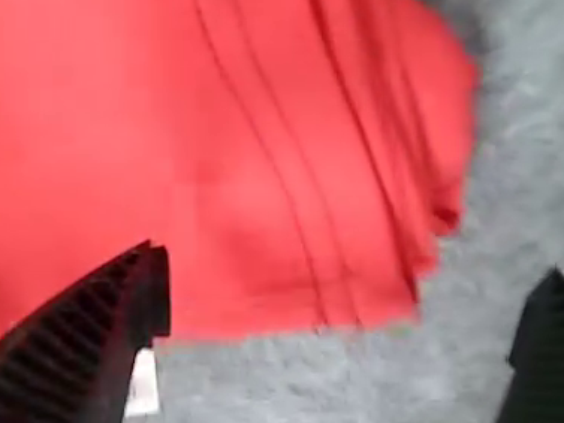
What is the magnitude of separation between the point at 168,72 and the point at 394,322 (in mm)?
88

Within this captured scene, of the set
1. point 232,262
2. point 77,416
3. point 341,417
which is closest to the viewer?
point 77,416

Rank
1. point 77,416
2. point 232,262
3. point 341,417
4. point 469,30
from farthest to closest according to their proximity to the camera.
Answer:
point 341,417
point 232,262
point 469,30
point 77,416

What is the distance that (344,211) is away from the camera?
164 mm

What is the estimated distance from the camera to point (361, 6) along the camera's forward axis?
14.2 cm

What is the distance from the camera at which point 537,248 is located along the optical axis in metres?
0.17

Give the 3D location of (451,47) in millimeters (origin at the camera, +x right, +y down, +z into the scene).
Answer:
(36, -35, 147)

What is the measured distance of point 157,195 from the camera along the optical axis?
0.16 m

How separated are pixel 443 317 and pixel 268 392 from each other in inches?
2.09

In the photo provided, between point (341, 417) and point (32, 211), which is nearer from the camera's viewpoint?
point (32, 211)

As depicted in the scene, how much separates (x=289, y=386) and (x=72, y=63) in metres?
0.11

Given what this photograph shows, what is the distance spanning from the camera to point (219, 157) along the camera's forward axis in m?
0.16

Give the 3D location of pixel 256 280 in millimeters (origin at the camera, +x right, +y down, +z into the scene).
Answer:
(-7, 18, 175)

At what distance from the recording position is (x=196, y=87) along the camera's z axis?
5.98 inches

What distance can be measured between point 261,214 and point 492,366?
7.9cm

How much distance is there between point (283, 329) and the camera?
18.2 centimetres

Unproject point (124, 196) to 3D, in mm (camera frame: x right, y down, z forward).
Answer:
(-38, -4, 163)

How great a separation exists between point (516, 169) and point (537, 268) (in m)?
0.03

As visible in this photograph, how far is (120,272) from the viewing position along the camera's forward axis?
4.77 inches

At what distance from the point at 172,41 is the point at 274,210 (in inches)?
1.85

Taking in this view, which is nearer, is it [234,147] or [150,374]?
[234,147]

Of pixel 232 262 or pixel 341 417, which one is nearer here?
pixel 232 262

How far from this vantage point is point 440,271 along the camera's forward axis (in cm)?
17.7
